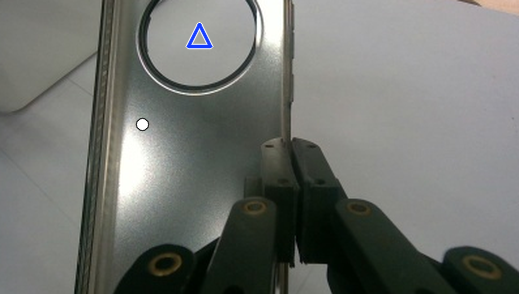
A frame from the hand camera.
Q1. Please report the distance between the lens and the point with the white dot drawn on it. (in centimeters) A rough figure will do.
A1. About 11 centimetres

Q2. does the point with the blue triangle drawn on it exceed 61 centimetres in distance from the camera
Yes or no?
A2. No

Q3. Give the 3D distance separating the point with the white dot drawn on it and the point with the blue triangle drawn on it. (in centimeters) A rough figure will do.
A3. About 24 centimetres

